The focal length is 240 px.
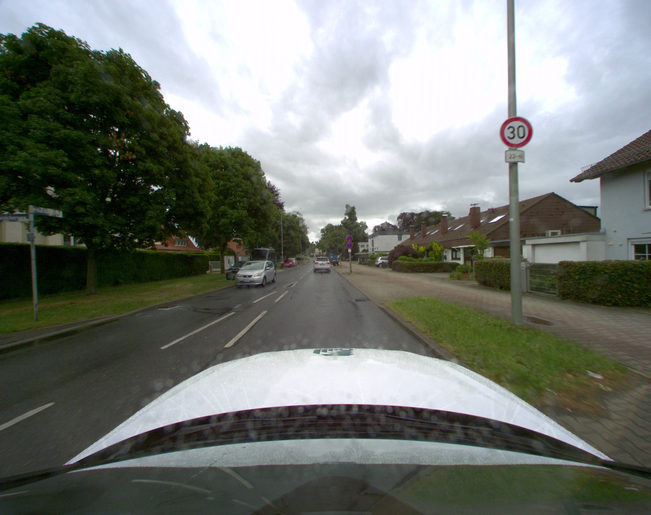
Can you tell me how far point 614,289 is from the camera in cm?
610

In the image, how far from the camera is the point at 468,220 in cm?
2745

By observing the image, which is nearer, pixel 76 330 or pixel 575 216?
pixel 76 330

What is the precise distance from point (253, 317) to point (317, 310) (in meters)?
1.77

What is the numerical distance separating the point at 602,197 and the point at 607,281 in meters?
8.37

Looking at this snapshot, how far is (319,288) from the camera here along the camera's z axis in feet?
39.3

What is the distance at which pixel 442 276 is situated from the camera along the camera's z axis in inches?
618

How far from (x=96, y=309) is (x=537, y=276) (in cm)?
1730

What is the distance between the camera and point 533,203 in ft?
63.9

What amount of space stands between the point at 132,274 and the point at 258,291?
37.1ft

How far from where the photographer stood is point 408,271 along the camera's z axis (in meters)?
20.9

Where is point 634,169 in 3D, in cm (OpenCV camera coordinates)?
(1268, -358, 1015)

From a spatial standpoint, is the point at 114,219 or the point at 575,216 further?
the point at 575,216

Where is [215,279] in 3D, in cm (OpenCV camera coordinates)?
(-832, 168, 1771)

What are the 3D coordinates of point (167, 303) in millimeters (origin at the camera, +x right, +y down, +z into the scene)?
(-5975, 1731, 8959)

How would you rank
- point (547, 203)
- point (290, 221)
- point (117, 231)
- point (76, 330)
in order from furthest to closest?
1. point (290, 221)
2. point (547, 203)
3. point (117, 231)
4. point (76, 330)

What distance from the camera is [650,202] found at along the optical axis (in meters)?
9.94

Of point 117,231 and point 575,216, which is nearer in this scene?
point 117,231

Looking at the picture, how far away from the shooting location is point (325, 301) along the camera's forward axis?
8.61 meters

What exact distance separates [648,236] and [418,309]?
11496 millimetres

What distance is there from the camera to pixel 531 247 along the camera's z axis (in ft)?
46.8

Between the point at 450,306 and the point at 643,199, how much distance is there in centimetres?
1096

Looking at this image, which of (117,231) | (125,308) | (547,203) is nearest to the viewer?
(125,308)
